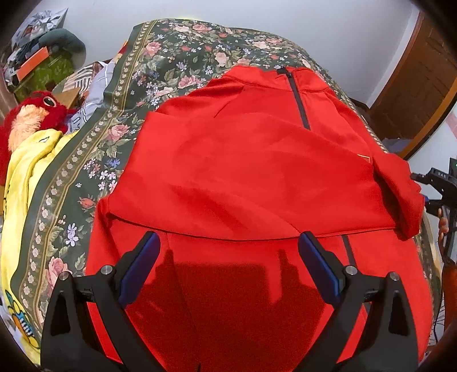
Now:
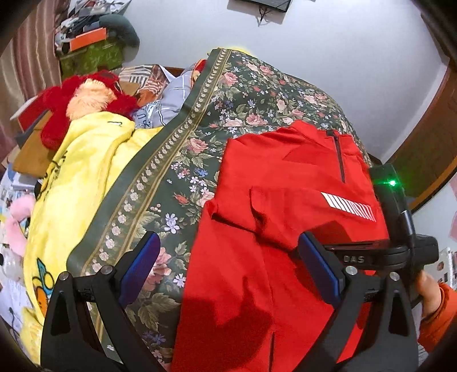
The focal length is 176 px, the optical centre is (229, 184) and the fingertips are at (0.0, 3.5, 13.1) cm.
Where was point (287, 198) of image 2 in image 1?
[206, 169]
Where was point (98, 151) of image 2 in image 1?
[22, 176]
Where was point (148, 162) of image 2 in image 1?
[59, 171]
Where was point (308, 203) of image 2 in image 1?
[241, 170]
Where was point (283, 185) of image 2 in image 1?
[205, 152]
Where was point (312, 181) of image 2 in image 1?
[253, 135]
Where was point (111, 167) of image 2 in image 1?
[29, 190]
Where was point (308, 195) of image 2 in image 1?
[243, 158]
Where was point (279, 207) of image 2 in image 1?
[192, 185]
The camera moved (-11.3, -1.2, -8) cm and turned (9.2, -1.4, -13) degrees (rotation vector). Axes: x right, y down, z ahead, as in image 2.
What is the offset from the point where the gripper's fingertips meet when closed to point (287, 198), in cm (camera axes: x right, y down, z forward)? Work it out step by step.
Same point in image 1: (206, 169)
Lens distortion: small
Corrected for the turn = (206, 169) rotated by (-9.2, 1.4, 13) degrees = (211, 193)
Shift in x = 211 - 287 = -76 px
Pixels from centre = 211 - 229 = -18 px
Depth = (focal length × move right - pixels from centre × move ahead) / shift = (176 × (-11.3) - (-18) × (-8)) / (-76) = (-1988.8 - 144) / (-76) = -2132.8 / (-76) = 28.1 cm
Right of the camera ≈ 9.6 cm
Down from the camera ≈ 2.2 cm
Offset = (right, down, depth) - fingertips = (9.6, 2.2, 28.1) - (0.0, 3.5, 13.1) = (9.6, -1.3, 15.0) cm
Between the fingers? no
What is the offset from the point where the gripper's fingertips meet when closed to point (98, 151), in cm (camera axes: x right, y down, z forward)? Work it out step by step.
Same point in image 1: (22, 176)
Lens distortion: too large to triangulate
Depth by eye ≈ 21.6 cm
Right of the camera ≈ -20.3 cm
Down from the camera ≈ -5.3 cm
Offset = (right, down, depth) - fingertips = (-20.3, -5.3, 21.6) - (0.0, 3.5, 13.1) = (-20.3, -8.8, 8.5) cm
Between the fingers? no
